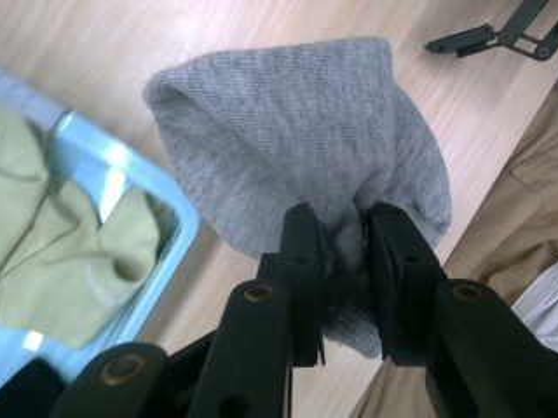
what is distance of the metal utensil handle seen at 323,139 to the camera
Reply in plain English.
I can't spot any metal utensil handle.
Does the spot at pixel 358,155 appear deeper in the image than the spot at pixel 39,359? Yes or no?
no
Which is nearer in depth, the spot at pixel 318,246 or the spot at pixel 77,267? Reply in plain English.
The spot at pixel 318,246 is the nearer one.
